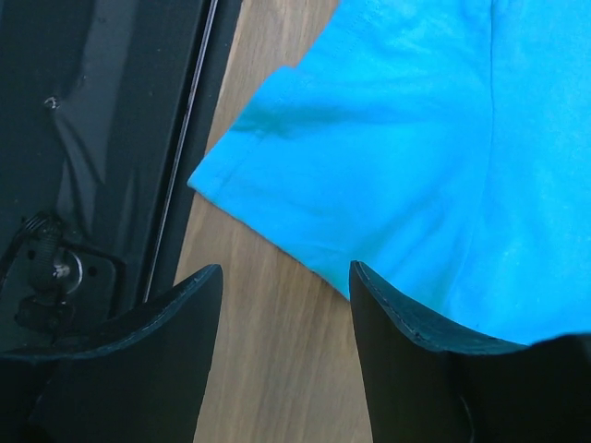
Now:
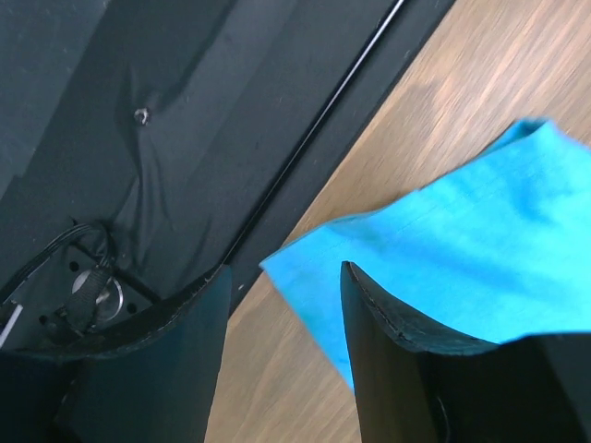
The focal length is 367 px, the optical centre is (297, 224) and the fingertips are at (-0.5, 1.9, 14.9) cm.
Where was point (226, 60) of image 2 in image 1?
[105, 36]
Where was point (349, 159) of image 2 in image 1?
[228, 72]
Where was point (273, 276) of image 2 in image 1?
[202, 189]
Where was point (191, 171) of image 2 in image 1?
[107, 134]
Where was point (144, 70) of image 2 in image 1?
[42, 68]
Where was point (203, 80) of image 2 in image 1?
[92, 58]
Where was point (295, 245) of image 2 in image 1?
[210, 154]
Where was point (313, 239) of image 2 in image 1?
[223, 144]
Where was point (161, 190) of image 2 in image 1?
[88, 161]
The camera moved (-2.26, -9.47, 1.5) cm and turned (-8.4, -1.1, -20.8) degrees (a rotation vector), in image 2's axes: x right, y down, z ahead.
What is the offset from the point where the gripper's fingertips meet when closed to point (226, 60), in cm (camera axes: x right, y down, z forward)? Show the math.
Same point in image 1: (105, 36)
Lens distortion: small
Corrected for the turn = (105, 36) rotated by (8.4, 1.1, 20.8) degrees = (191, -98)
Shift in y = -98 - 60 = -158 px
Pixels from centre = -98 - 224 = -322 px
Depth = (focal length * move down - pixels from centre * move ahead) / shift = (367 * (-9.47) - (-322) * 1.5) / (-158) = (-3475.49 - (-483)) / (-158) = -2992.49 / (-158) = 18.9 cm
Right of the camera = (x - centre x) * depth / focal length = (226 - 297) * 18.9 / 367 = -3.7 cm
Down from the camera = (y - centre y) * depth / focal length = (60 - 224) * 18.9 / 367 = -8.4 cm
Offset = (right, down, depth) - fingertips = (-3.7, -8.4, 18.9) - (-0.5, 1.9, 14.9) = (-3.2, -10.3, 4.0) cm
Is that point where the fingertips would close? no
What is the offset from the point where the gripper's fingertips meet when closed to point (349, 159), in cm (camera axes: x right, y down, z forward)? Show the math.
Same point in image 1: (228, 72)
Lens distortion: small
Corrected for the turn = (228, 72) rotated by (8.4, 1.1, 20.8) degrees = (303, -9)
Shift in y = -9 - 159 = -168 px
Pixels from centre = -9 - 224 = -233 px
Depth = (focal length * move down - pixels from centre * move ahead) / shift = (367 * (-9.47) - (-233) * 1.5) / (-168) = (-3475.49 - (-349.5)) / (-168) = -3125.99 / (-168) = 18.6 cm
Right of the camera = (x - centre x) * depth / focal length = (349 - 297) * 18.6 / 367 = 2.6 cm
Down from the camera = (y - centre y) * depth / focal length = (159 - 224) * 18.6 / 367 = -3.3 cm
Offset = (right, down, depth) - fingertips = (2.6, -3.3, 18.6) - (-0.5, 1.9, 14.9) = (3.1, -5.2, 3.7) cm
Is that point where the fingertips would close? no
